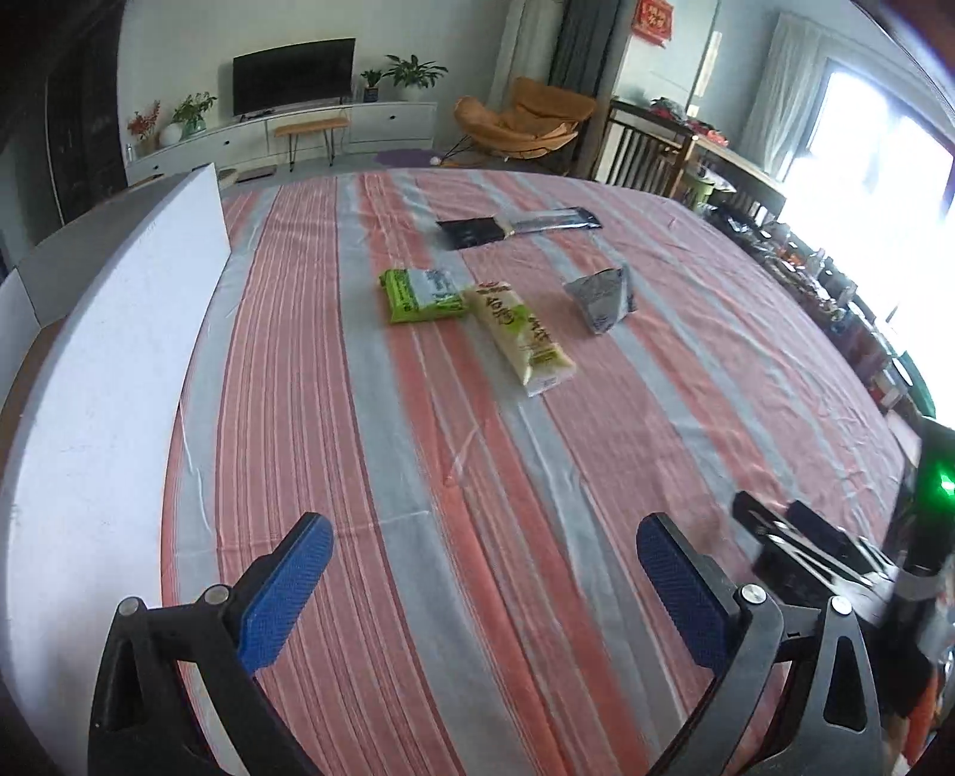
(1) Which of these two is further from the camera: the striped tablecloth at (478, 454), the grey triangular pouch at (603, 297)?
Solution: The grey triangular pouch is the farther one.
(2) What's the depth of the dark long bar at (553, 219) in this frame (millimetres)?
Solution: Around 363 millimetres.
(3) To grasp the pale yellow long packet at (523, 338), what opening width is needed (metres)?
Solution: About 0.033 metres.
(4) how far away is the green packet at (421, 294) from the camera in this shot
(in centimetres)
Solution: 24.1 centimetres, roughly.
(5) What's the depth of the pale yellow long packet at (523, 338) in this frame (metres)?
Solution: The pale yellow long packet at (523, 338) sits about 0.225 metres away.
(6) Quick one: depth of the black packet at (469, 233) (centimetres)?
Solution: It's about 31.6 centimetres away.
